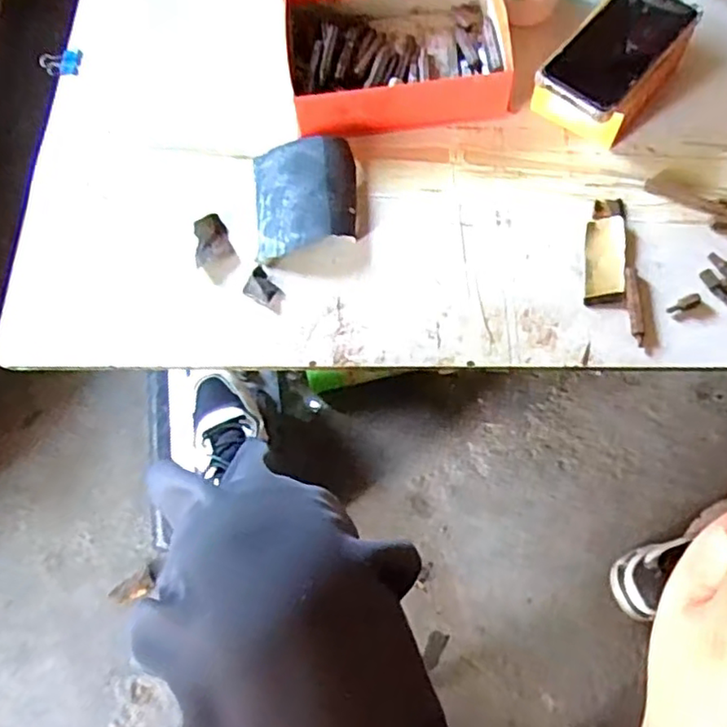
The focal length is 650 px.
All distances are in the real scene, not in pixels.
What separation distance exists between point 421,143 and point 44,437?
0.749m

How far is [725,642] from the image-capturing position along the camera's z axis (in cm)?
16.3

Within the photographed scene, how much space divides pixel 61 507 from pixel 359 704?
2.607 ft

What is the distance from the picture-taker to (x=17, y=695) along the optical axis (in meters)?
0.913

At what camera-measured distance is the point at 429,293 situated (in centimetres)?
56.0

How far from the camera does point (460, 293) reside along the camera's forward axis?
0.559m

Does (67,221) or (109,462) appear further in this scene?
(109,462)

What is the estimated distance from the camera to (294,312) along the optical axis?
563 mm

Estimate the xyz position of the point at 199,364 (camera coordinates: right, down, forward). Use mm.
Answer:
(-144, 1, 569)

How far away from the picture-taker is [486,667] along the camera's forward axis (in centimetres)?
84.8

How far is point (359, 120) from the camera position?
1.987ft

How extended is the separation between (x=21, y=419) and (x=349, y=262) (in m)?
0.674

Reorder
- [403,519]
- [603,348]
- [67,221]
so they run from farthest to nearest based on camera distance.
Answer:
[403,519] → [67,221] → [603,348]

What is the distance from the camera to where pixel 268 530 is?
30.4 centimetres

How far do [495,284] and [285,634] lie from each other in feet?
1.181

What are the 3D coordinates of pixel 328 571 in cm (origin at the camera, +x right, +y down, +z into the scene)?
(-1.7, 9.8, 30.5)

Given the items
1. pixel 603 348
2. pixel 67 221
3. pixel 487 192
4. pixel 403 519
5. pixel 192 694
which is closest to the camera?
pixel 192 694

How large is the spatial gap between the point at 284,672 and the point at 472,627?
0.638 meters

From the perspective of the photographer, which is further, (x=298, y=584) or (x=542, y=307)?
(x=542, y=307)

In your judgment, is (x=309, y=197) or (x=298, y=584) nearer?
(x=298, y=584)

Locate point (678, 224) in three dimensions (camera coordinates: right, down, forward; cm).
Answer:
(27.4, -12.1, 56.4)

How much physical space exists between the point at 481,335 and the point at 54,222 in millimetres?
435

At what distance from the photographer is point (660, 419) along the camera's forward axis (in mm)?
938
